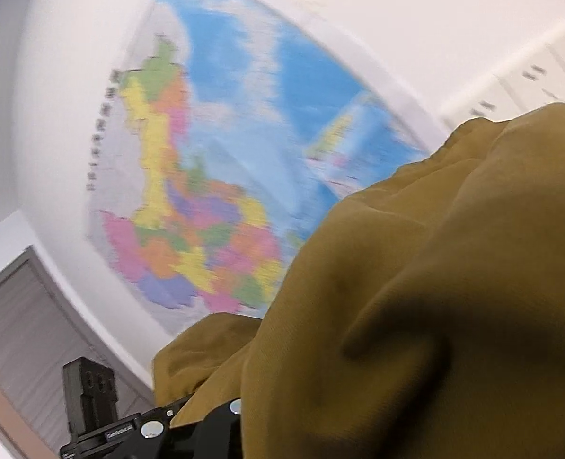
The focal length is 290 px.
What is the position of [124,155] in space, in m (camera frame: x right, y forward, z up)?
(-0.324, 0.528, 0.161)

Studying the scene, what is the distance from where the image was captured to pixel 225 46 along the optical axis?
338 millimetres

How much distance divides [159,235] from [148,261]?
11.5 cm

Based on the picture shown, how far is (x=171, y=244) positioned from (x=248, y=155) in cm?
28.4

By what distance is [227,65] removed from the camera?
0.35 metres

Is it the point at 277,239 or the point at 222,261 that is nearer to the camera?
the point at 277,239

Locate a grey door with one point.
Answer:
[15,355]

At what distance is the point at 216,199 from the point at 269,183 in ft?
0.35

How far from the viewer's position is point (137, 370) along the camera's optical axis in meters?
1.21

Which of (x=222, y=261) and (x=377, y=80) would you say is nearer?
(x=377, y=80)

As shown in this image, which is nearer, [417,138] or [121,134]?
[417,138]

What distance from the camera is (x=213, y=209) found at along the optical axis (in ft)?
1.55

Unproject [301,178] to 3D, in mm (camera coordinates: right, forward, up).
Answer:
(23, 377, 67)

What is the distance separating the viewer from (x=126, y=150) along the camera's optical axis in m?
0.52

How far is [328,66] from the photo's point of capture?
0.30m

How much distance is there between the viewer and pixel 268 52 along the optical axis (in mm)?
319

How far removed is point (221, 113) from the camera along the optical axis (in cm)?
38.6

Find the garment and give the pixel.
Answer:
[502,331]

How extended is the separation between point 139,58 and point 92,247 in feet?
2.10
